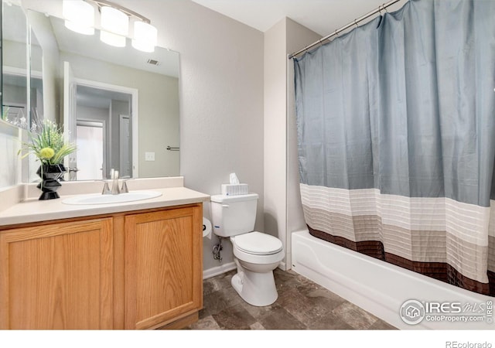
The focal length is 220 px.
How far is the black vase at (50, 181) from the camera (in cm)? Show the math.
Edges: (49, 163), (49, 199)
Physical size ≈ 20.7 cm
Size in the image = 199 - 163 = 36 px
Depth = focal length · physical size / size in the image = 220 · 20.7 / 36 = 126.5 cm
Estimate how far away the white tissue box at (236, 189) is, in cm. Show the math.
Edges: (221, 190), (248, 189)
Physical size ≈ 24.0 cm
Size in the image = √((248 - 221)² + (190 - 189)²) = 27 px
Depth = focal length · physical size / size in the image = 220 · 24.0 / 27 = 195.6 cm
